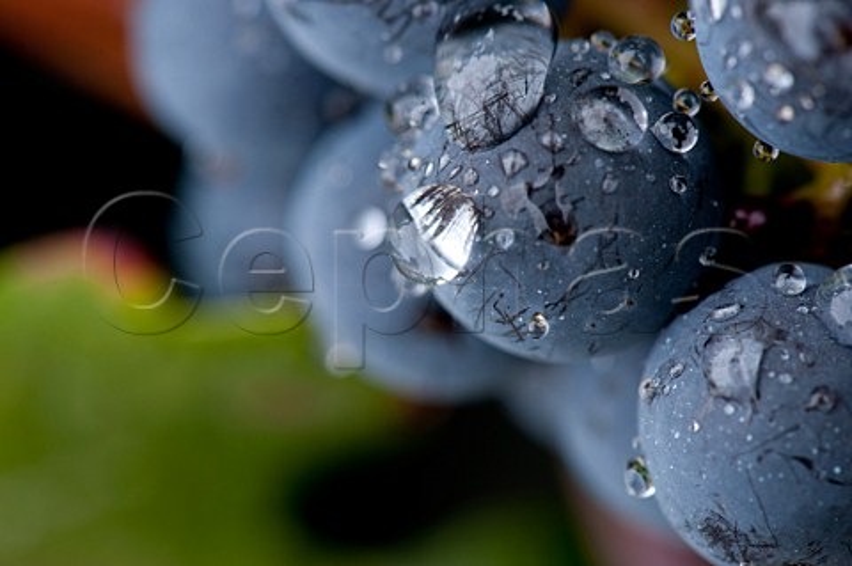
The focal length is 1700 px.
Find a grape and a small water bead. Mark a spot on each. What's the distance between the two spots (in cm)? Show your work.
Grape: at (561, 213), depth ~ 6.7 cm
Small water bead: at (433, 233), depth ~ 6.7 cm
Difference in the image plane ~ 0.5 cm
Depth difference = 6.7 - 6.7 = 0.0 cm
Distance = sqrt(difference in the image plane**2 + depth difference**2) = sqrt(0.5**2 + 0.0**2) = 0.5 cm
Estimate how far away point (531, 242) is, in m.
0.067
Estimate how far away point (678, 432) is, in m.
0.066
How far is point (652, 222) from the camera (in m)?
0.067
